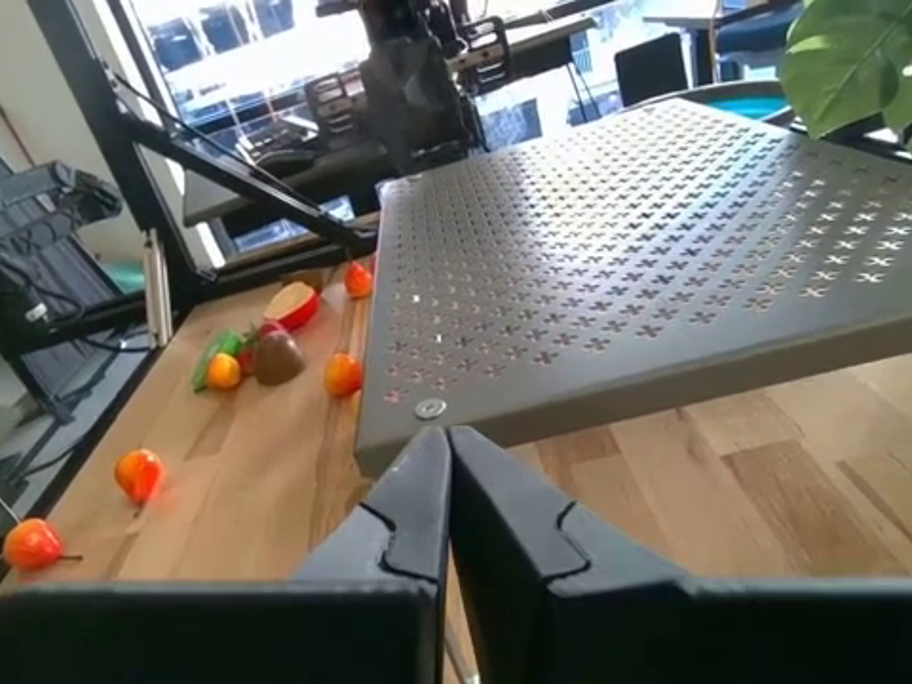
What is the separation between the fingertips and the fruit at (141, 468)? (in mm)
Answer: About 389 mm
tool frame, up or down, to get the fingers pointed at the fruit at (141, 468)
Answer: Down
